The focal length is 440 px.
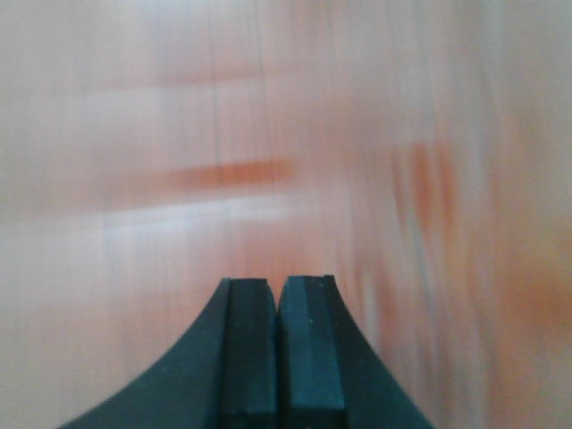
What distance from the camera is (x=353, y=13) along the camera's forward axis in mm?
224

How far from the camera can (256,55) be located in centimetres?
22.1

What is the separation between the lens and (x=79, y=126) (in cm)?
21.4

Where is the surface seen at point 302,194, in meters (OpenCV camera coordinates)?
(0.012, 0.000, 0.213)

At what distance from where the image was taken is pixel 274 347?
0.272 feet

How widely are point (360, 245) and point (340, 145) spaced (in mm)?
50

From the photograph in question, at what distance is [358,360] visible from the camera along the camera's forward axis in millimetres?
79

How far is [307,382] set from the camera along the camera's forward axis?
0.237 feet

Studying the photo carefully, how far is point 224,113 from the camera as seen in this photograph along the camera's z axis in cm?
21.7

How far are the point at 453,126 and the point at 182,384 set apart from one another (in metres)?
0.190

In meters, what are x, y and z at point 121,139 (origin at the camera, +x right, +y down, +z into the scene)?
(-0.075, -0.027, 0.214)

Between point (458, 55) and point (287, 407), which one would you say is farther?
point (458, 55)

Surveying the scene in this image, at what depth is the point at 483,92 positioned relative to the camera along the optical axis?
219 mm

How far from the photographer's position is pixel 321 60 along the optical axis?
22.2cm

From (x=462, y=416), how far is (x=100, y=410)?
18.6cm

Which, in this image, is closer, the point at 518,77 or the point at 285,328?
the point at 285,328

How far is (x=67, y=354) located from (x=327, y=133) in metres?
0.158

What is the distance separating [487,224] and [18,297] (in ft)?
0.726

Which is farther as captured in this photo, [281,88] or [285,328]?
[281,88]

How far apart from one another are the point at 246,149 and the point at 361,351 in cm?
14.7

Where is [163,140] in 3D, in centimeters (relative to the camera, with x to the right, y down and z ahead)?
(-5.5, -2.7, 21.5)
